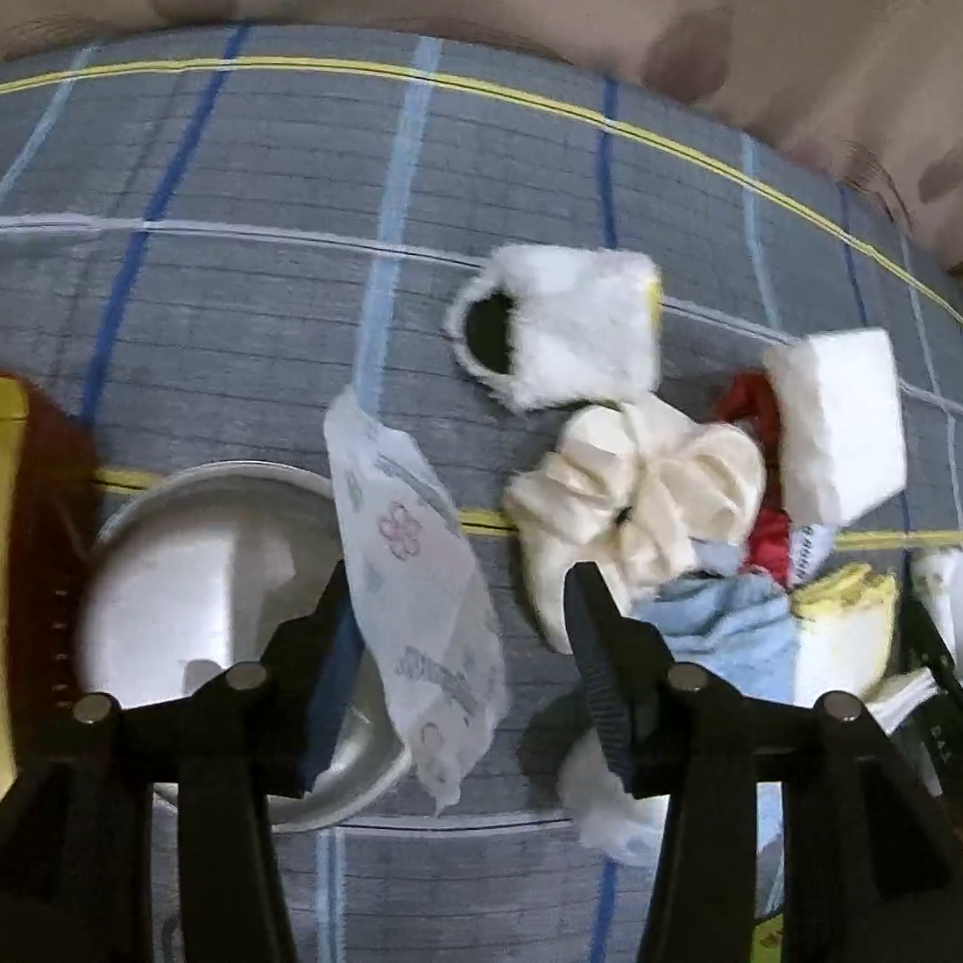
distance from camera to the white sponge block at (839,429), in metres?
0.160 m

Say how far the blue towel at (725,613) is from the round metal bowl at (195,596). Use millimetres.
163 mm

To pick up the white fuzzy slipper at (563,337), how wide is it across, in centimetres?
8.1 cm

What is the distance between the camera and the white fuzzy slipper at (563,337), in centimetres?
18.0 cm

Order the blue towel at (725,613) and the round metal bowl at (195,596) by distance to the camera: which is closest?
the round metal bowl

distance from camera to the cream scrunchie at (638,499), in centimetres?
17.8 cm

